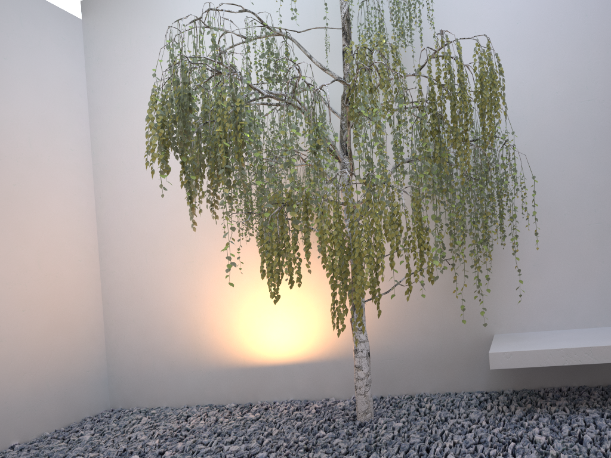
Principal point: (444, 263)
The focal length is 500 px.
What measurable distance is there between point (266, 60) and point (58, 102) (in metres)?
1.62

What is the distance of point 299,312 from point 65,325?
1.75 m

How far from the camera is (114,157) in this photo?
410 cm

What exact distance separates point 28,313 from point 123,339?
713 mm

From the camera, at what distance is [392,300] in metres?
3.79

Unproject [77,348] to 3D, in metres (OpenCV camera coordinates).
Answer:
(-2.85, 0.66, 3.89)

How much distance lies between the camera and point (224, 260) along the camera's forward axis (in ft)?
13.1

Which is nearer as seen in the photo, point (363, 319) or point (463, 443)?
point (463, 443)

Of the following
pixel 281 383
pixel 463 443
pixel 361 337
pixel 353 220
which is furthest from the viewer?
pixel 281 383

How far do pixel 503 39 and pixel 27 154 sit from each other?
3.50m

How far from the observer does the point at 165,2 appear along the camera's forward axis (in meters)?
4.02

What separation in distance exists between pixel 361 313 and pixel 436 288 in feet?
4.98

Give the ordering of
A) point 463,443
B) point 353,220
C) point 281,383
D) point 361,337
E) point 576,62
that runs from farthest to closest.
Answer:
point 281,383 > point 576,62 > point 361,337 > point 463,443 > point 353,220

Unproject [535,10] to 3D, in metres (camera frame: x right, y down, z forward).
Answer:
(0.60, -1.82, 3.61)

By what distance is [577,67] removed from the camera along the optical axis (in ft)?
11.7

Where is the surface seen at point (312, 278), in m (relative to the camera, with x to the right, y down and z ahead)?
(-1.04, 0.12, 3.88)

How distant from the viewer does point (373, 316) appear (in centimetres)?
381

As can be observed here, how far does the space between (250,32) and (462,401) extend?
326cm

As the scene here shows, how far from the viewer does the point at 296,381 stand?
3.91 metres

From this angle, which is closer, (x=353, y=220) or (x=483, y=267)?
(x=353, y=220)

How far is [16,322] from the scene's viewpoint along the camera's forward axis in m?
3.43

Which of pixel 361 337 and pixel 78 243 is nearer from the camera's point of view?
pixel 361 337

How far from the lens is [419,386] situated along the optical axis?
12.4 ft
